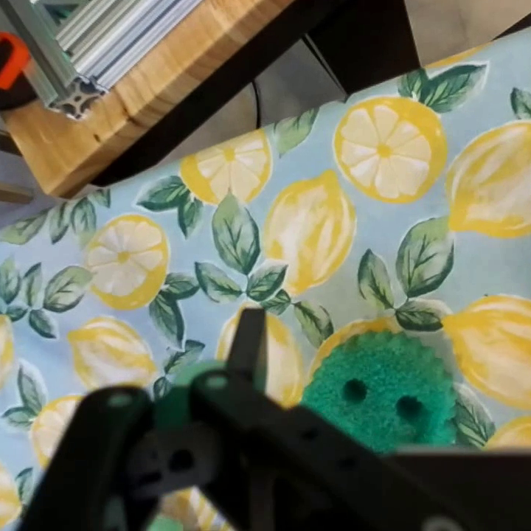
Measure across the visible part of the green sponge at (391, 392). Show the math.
True size ≈ 9.4 cm
Edges: (331, 352), (454, 435)
Size in pixels = √((454 - 331)² + (435 - 352)²) = 148 px
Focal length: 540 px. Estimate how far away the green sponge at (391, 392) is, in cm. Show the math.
Distance = focal length × true size / size in pixels = 540 × 9.4 / 148 = 34.3 cm
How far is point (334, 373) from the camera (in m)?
0.338
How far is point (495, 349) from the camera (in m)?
0.348
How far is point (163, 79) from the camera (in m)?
0.426
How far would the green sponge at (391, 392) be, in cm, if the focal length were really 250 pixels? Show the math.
Distance = focal length × true size / size in pixels = 250 × 9.4 / 148 = 15.9 cm
